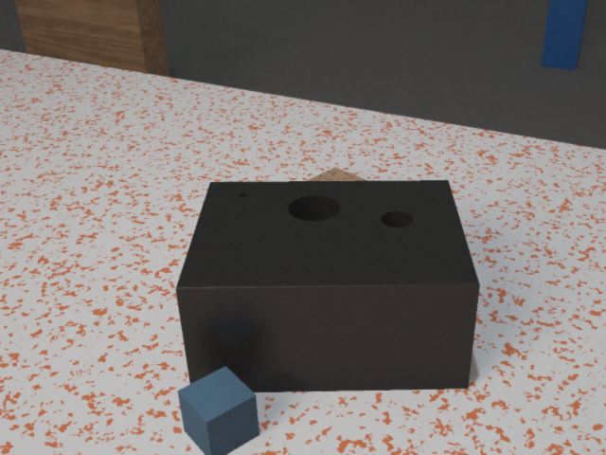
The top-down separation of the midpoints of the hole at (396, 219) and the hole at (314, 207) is 4 cm.
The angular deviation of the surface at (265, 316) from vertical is 0°.
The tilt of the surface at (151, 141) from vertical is 90°.
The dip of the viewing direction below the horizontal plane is 31°.
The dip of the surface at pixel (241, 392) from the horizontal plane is 0°.
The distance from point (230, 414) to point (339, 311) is 6 cm.
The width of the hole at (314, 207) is 3 cm.
